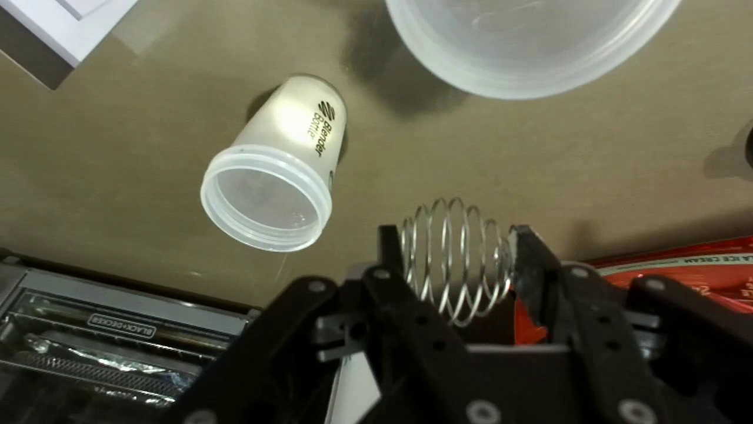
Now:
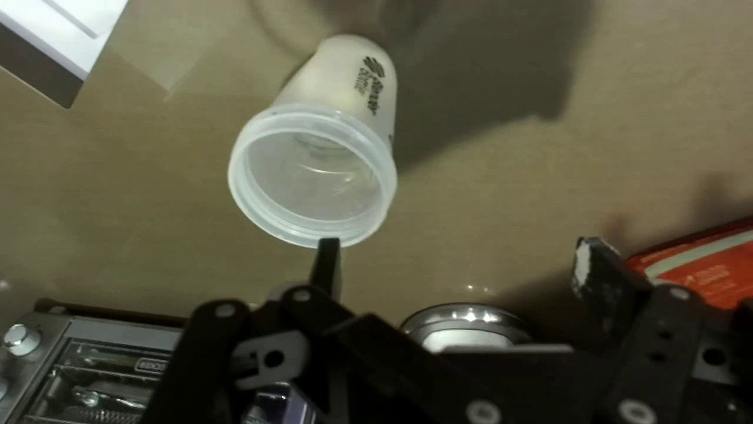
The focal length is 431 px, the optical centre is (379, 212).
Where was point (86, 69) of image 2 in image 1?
[78, 58]
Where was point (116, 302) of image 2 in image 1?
[71, 259]
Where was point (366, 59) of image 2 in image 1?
[320, 103]
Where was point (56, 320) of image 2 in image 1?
[12, 269]
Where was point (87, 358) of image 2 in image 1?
[39, 308]
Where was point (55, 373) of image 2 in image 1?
[8, 319]
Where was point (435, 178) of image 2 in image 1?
[372, 194]
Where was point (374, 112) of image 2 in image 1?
[320, 153]
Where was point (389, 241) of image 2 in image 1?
[330, 238]
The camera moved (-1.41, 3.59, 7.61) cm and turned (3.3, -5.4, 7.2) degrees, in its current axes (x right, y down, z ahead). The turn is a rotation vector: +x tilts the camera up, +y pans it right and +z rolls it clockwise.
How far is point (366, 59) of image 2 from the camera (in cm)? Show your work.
Same point in image 1: (320, 103)
Lens distortion: small
Corrected for the turn = (320, 103) rotated by (-3.3, 5.4, -7.2) degrees = (350, 135)
Shift in y = 135 - 59 = 76 px
Pixels from centre = 135 - 212 = -77 px
Depth = (focal length · move down - pixels from centre · move ahead) / shift = (431 · 3.59 - (-77) · 7.61) / 76 = (1547.29 - (-585.97)) / 76 = 2133.26 / 76 = 28.1 cm
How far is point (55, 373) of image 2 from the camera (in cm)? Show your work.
Same point in image 1: (8, 319)
Lens distortion: small
Corrected for the turn = (8, 319) rotated by (-3.3, 5.4, -7.2) degrees = (84, 378)
Shift in x = 84 - 55 = 29 px
Pixels from centre = 84 - 379 = -295 px
Depth = (focal length · move right - pixels from centre · move ahead) / shift = (431 · (-1.41) - (-295) · 7.61) / 29 = (-607.71 - (-2244.95)) / 29 = 1637.24 / 29 = 56.5 cm
